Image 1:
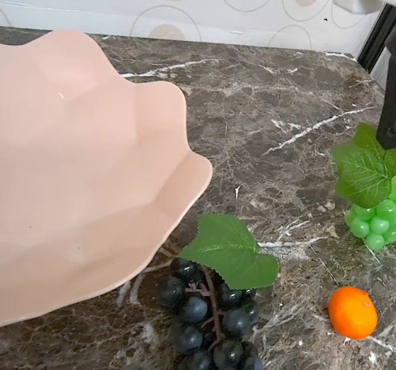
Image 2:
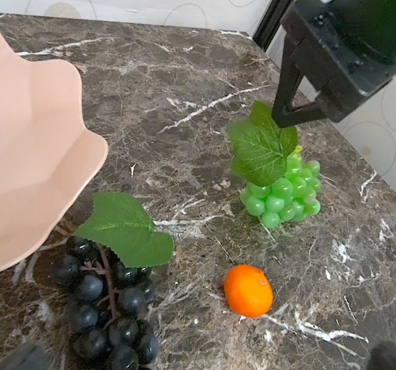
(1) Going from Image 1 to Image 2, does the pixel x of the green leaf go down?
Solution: yes
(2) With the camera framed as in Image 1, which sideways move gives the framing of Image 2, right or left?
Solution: right
